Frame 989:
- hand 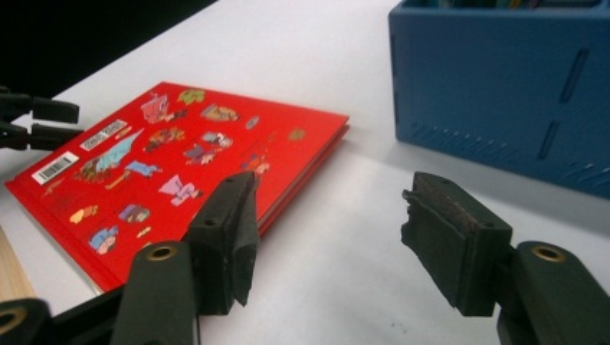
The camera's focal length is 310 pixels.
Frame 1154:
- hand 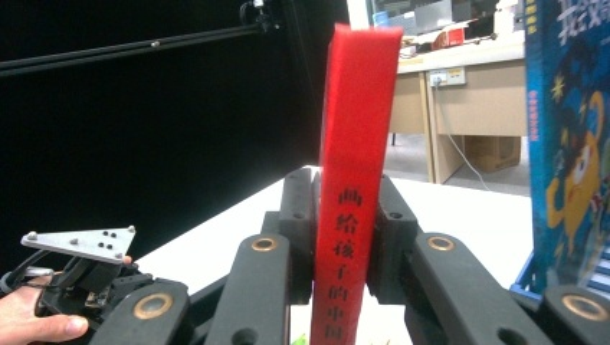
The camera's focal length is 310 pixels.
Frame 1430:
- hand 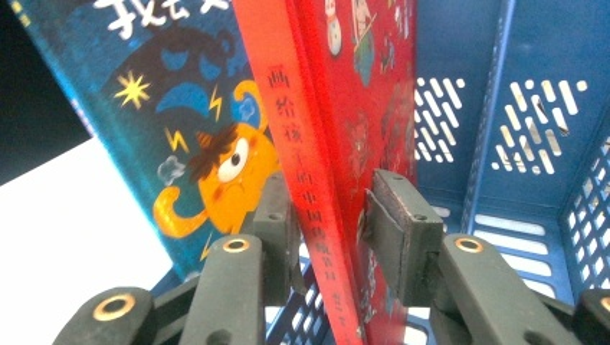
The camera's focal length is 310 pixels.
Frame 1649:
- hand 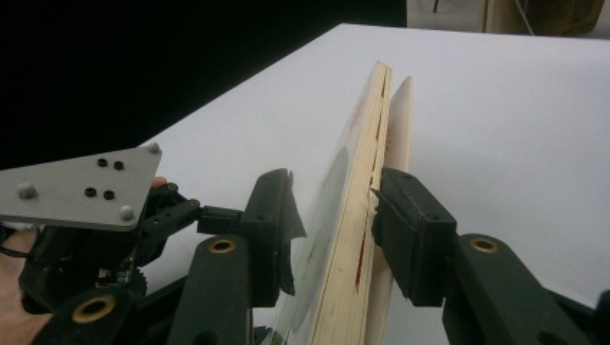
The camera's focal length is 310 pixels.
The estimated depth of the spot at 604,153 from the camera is twenty-three centimetres.
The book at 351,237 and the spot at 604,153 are twenty-five centimetres apart.
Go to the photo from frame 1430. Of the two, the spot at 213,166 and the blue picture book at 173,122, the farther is the spot at 213,166.
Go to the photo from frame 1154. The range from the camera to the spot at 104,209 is one hundred eight centimetres.
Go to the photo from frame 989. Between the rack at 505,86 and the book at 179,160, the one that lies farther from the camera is the book.
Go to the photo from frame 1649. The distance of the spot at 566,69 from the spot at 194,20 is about ninety centimetres.
